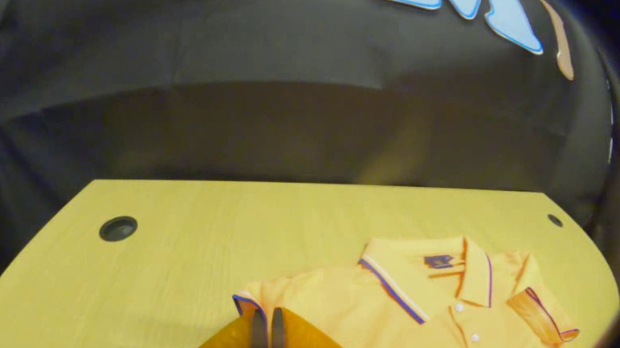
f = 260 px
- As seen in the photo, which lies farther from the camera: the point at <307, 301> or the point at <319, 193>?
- The point at <319, 193> is further away.
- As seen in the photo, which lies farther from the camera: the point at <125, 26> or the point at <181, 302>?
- The point at <125, 26> is further away.
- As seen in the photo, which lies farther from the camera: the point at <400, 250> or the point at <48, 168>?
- The point at <48, 168> is further away.
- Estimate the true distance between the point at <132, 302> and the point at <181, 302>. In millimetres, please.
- It comes to 49 millimeters.
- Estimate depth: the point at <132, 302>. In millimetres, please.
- The depth is 163 millimeters.
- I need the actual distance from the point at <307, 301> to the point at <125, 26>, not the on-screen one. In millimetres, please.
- About 522 millimeters.
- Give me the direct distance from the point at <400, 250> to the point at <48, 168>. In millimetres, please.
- Best guess: 703 millimeters.
